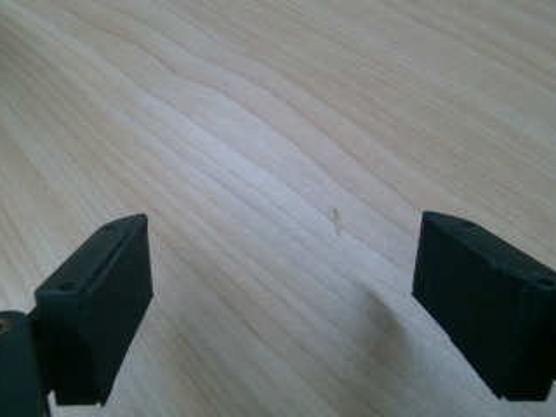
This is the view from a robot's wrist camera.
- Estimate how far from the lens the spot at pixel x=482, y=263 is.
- About 75 mm from the camera.
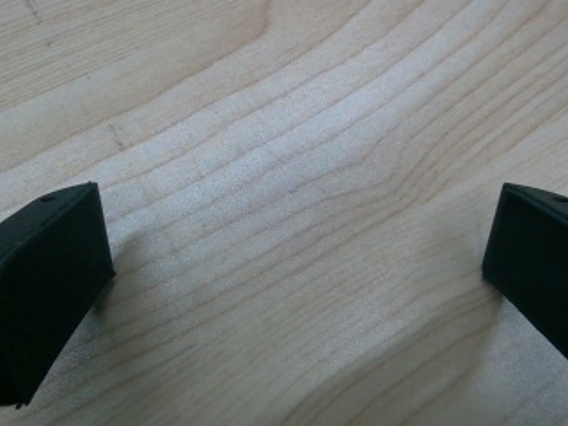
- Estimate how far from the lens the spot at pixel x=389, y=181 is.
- About 111 mm from the camera.
